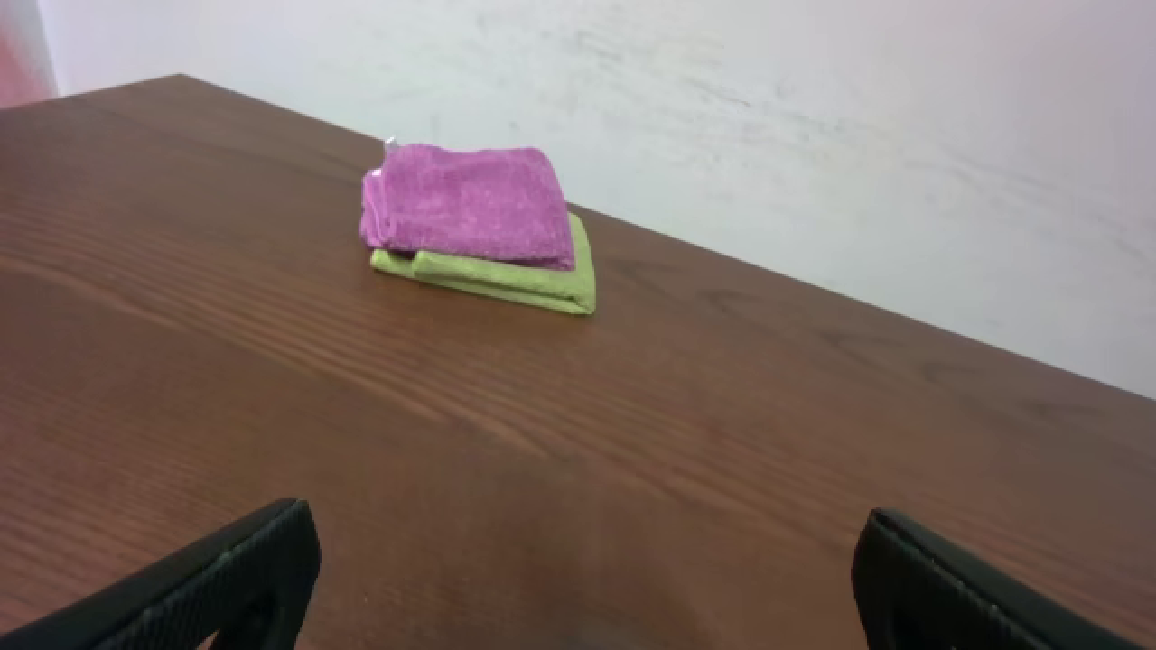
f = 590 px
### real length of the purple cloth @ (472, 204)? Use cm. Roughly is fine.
16 cm

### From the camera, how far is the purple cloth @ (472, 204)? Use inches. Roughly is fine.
18 in

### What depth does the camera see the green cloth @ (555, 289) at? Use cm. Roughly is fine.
44 cm

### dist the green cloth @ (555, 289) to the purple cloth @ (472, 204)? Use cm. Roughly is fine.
9 cm

